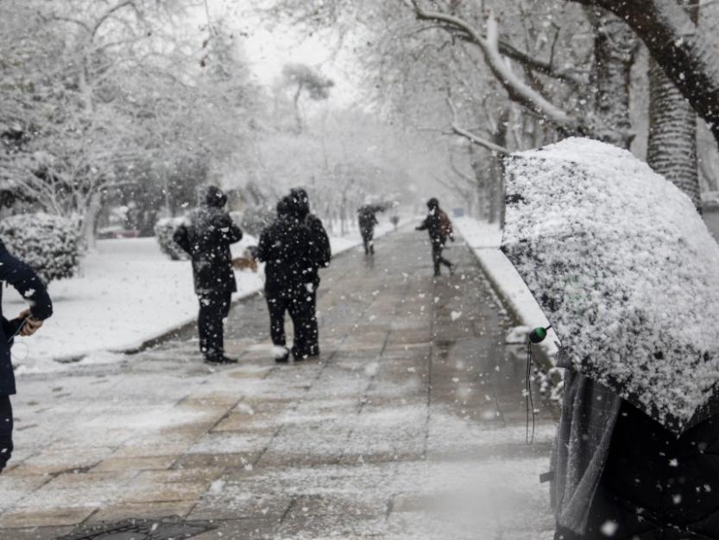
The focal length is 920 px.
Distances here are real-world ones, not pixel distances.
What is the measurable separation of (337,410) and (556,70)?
30.8 ft

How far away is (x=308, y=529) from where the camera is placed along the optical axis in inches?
182

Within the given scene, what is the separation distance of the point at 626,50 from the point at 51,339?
26.4ft

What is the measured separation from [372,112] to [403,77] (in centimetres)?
458

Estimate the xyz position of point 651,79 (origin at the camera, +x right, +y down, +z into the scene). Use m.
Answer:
(4.02, -2.63, 12.84)

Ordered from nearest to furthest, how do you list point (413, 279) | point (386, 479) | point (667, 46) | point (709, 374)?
point (709, 374)
point (386, 479)
point (667, 46)
point (413, 279)

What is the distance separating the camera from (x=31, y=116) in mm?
16416

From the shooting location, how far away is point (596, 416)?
2607 mm

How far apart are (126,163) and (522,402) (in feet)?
72.7

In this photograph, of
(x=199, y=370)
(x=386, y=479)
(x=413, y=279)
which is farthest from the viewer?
(x=413, y=279)

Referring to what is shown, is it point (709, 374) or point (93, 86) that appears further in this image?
point (93, 86)

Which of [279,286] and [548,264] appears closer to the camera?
[548,264]

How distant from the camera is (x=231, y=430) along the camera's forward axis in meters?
6.89

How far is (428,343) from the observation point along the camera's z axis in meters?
11.1

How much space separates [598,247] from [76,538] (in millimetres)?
3234

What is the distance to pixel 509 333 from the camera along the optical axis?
440 inches

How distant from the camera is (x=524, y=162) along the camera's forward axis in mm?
2849

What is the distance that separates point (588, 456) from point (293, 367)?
725 cm

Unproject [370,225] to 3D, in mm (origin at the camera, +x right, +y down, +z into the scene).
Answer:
(371, -1500, 30769)

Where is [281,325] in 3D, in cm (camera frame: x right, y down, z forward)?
(-87, 62, 1029)

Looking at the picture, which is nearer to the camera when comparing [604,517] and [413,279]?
[604,517]

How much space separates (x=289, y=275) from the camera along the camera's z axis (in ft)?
33.0

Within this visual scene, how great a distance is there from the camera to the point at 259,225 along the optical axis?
140 feet
